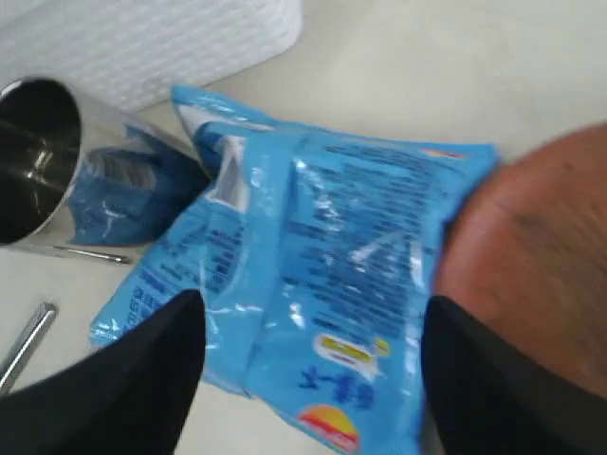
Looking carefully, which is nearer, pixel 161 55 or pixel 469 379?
pixel 469 379

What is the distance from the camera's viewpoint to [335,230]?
0.148 metres

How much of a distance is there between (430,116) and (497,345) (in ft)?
0.391

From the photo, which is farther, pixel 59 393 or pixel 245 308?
pixel 245 308

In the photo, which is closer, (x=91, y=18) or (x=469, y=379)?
(x=469, y=379)

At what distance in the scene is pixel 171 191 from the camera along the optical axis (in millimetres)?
192

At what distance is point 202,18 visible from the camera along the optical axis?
0.196 meters

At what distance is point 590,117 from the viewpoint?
0.542 feet

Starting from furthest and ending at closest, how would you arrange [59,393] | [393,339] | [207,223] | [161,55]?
[161,55]
[207,223]
[393,339]
[59,393]

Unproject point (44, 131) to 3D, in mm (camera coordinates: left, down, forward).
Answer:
(106, -32, 193)

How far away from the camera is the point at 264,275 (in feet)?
0.502

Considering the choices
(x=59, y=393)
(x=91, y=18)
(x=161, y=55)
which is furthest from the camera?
(x=161, y=55)

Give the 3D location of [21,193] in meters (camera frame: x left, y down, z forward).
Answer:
(0.114, -0.006, 0.191)

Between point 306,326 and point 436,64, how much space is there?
121mm

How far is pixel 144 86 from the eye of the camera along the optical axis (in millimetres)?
238

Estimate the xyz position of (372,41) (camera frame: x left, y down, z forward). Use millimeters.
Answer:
(-31, -75, 211)

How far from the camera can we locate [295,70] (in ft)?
0.741

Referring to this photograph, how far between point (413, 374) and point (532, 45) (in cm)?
13.1

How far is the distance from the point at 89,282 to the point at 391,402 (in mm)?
179

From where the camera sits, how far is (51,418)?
60mm

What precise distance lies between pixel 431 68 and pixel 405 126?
0.026m

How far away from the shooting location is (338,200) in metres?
0.149

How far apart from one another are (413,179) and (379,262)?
0.090 feet
